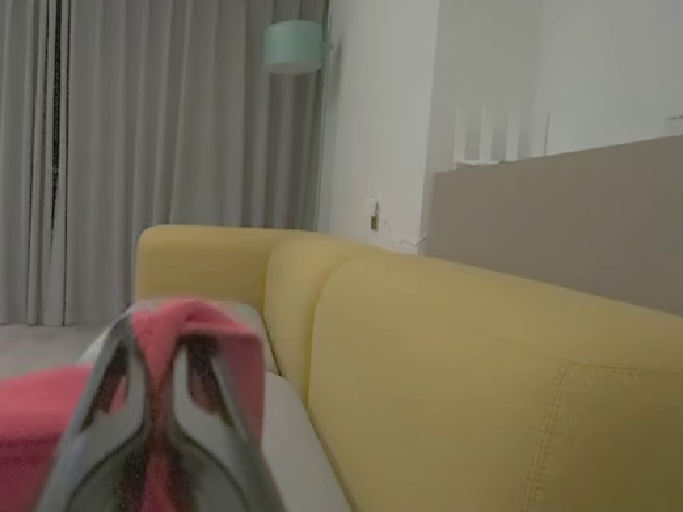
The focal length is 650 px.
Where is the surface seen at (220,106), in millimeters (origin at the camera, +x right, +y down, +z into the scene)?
(-670, -849, 3658)

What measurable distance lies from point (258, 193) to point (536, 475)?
321.9cm

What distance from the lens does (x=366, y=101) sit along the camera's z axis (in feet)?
8.818

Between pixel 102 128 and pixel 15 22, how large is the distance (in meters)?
0.797

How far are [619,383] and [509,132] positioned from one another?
1339 millimetres

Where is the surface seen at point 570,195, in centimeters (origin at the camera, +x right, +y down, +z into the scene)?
(36.3, -9.7, 121.3)

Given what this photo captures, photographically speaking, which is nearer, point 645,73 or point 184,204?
point 645,73

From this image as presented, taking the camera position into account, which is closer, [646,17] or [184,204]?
[646,17]

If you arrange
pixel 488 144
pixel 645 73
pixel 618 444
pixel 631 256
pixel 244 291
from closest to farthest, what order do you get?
pixel 618 444
pixel 631 256
pixel 645 73
pixel 488 144
pixel 244 291

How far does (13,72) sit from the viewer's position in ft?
11.194

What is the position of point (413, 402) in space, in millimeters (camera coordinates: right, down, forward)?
(86, 184, 858)

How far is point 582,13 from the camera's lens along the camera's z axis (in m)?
1.758

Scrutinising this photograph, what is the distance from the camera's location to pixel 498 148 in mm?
1887

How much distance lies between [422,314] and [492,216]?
0.620 meters

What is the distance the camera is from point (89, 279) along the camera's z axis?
3.556 meters

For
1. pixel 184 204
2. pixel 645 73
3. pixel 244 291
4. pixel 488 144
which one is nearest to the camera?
pixel 645 73

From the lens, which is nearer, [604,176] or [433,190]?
[604,176]

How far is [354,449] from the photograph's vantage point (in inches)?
43.07

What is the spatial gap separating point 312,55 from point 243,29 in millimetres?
707

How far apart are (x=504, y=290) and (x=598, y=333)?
24.4 cm

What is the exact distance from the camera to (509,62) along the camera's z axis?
6.377 ft

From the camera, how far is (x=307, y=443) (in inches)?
46.52

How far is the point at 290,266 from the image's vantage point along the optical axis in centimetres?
214.9
